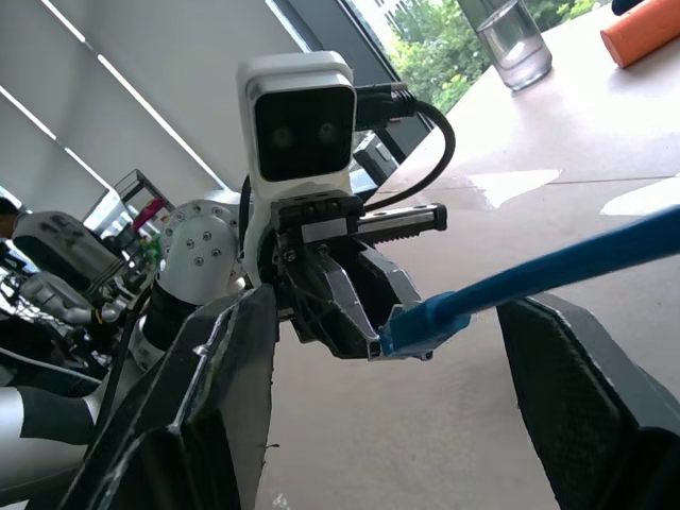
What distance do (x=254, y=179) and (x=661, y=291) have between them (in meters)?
0.229

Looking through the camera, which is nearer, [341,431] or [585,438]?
[585,438]

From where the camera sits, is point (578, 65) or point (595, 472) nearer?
point (595, 472)

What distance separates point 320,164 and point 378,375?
213mm

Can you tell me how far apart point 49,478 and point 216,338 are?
0.319 m

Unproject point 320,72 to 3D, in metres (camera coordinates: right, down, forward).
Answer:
(-0.005, -0.070, 0.161)

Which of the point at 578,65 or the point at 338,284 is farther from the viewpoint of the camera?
the point at 578,65

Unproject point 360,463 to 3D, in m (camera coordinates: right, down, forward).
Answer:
(0.019, 0.145, 0.288)

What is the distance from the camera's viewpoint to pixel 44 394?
318 millimetres

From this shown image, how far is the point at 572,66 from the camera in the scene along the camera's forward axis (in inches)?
20.20

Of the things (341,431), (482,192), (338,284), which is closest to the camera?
(338,284)

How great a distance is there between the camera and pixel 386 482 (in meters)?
0.264

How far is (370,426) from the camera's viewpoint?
0.306m

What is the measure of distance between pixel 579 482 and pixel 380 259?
0.364 feet

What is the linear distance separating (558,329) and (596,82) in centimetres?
48.0

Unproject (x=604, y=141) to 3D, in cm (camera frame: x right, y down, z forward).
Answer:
(23.4, -9.8, 35.8)

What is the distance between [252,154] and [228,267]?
0.133 metres

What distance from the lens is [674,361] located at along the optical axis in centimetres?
20.3

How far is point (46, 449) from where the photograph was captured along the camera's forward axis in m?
0.292

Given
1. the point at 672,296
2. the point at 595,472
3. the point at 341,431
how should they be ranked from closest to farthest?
the point at 595,472
the point at 672,296
the point at 341,431

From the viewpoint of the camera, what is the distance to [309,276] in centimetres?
15.8

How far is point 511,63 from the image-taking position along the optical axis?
1.977ft

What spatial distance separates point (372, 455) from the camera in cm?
28.7
